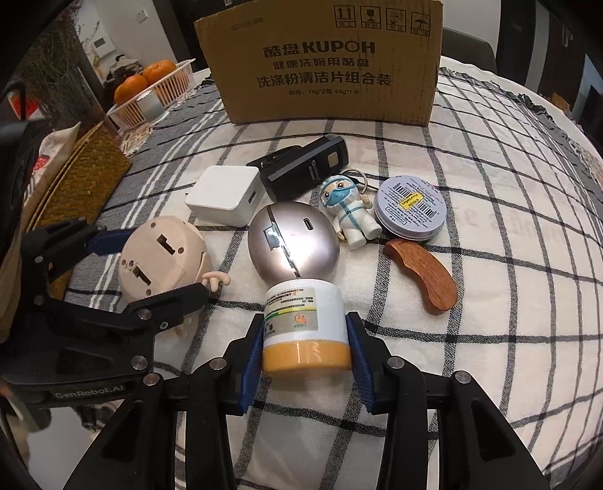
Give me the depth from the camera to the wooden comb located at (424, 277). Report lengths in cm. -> 11.9 centimetres
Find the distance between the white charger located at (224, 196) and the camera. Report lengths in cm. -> 15.5 centimetres
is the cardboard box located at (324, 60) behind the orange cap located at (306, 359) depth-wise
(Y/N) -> Y
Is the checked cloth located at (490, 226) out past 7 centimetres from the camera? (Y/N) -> Y
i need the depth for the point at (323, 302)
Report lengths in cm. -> 9.8 centimetres
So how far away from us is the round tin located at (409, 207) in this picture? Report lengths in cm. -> 13.3 centimetres
